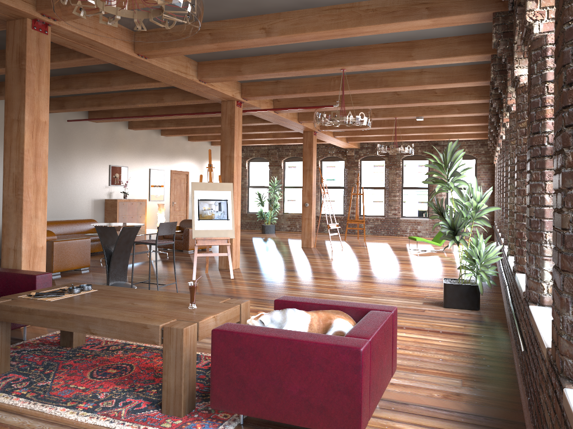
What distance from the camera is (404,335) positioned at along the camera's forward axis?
4.87 metres

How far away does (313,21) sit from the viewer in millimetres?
5346

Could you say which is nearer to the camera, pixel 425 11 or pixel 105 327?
pixel 105 327

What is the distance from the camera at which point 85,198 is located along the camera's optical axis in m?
12.1

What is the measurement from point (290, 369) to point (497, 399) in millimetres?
1651

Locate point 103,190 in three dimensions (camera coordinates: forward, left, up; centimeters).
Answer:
(1266, 468, 4)

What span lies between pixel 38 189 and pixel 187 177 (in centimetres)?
1121

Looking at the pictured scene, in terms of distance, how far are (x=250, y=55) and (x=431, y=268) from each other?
539 cm

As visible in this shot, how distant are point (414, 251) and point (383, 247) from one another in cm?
107

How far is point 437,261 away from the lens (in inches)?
423

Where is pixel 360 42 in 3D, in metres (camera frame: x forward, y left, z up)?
(6.52, -0.97, 1.96)

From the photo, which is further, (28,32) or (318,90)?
(318,90)

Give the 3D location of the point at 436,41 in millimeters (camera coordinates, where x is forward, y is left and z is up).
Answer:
(6278, -1903, 1910)

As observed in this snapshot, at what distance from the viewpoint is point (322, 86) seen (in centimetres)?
838

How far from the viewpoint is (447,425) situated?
2938 mm

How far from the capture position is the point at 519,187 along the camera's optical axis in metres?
4.56

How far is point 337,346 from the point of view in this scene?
8.22 feet

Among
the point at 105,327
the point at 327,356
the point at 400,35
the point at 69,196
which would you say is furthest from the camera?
the point at 69,196

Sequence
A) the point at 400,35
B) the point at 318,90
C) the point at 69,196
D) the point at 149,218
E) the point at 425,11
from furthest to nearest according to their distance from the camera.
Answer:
the point at 149,218
the point at 69,196
the point at 318,90
the point at 400,35
the point at 425,11

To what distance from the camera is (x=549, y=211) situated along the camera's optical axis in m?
3.06

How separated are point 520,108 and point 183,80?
189 inches

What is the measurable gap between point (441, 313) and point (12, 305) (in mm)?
4487

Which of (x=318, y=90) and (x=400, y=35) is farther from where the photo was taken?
(x=318, y=90)
